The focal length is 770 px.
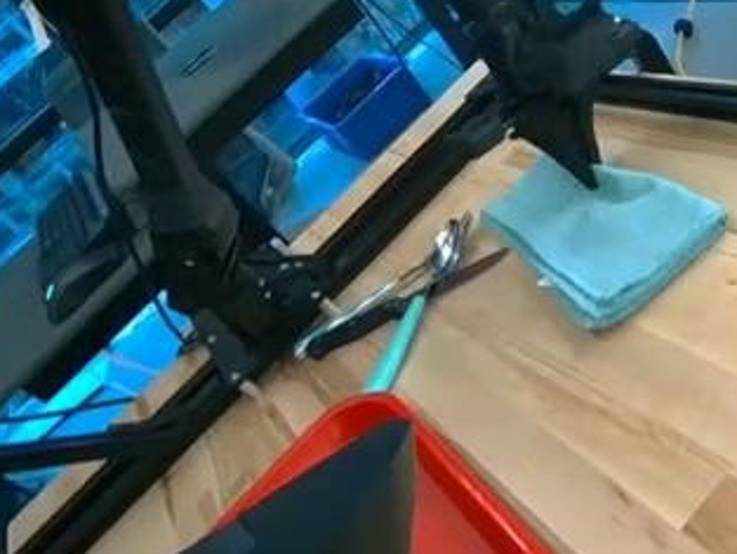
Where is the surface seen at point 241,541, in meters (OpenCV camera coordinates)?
(-0.011, 0.024, 0.071)

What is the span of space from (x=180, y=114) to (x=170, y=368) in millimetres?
425

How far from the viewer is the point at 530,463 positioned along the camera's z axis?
463mm

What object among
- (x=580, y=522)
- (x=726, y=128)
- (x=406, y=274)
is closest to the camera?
(x=580, y=522)

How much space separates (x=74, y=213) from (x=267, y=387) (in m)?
0.74

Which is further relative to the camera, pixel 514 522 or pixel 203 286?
pixel 203 286

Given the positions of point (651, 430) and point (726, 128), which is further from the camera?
point (726, 128)

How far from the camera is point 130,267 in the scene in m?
1.09

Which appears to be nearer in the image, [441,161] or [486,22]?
[486,22]

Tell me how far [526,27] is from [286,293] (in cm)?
35.4

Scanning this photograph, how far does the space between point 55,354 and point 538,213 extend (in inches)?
27.82

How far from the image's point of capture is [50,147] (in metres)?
3.86

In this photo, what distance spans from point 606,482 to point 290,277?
1.446 ft

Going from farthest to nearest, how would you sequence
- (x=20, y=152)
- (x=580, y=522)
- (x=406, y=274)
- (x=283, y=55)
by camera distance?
(x=20, y=152), (x=283, y=55), (x=406, y=274), (x=580, y=522)

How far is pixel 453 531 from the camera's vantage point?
0.46m

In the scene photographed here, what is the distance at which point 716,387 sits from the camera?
15.92 inches

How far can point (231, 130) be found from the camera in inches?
43.28

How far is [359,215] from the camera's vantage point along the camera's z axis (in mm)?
843

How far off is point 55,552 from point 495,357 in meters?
0.48

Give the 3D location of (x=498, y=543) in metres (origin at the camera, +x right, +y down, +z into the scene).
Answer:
(0.074, 0.154, 0.427)

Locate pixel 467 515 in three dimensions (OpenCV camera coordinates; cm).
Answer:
(6.1, 14.7, 46.1)

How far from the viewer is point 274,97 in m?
1.10

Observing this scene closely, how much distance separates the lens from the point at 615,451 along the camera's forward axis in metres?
0.42
